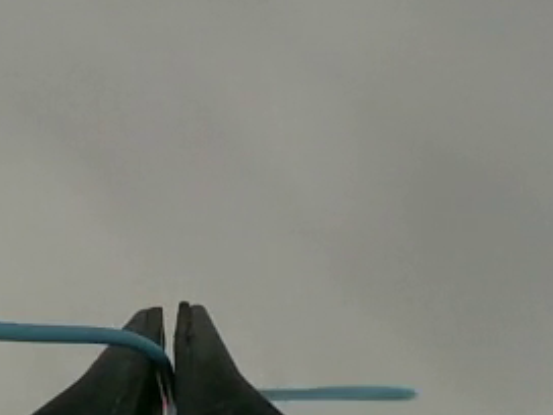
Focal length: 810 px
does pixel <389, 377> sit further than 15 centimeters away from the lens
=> Yes
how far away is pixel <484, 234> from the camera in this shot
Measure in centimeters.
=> 40 centimeters
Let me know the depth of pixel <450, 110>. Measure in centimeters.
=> 43 centimeters
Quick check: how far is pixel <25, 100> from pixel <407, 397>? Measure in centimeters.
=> 30 centimeters
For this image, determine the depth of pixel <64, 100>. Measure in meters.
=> 0.49 meters
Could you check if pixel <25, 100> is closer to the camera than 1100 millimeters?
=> Yes
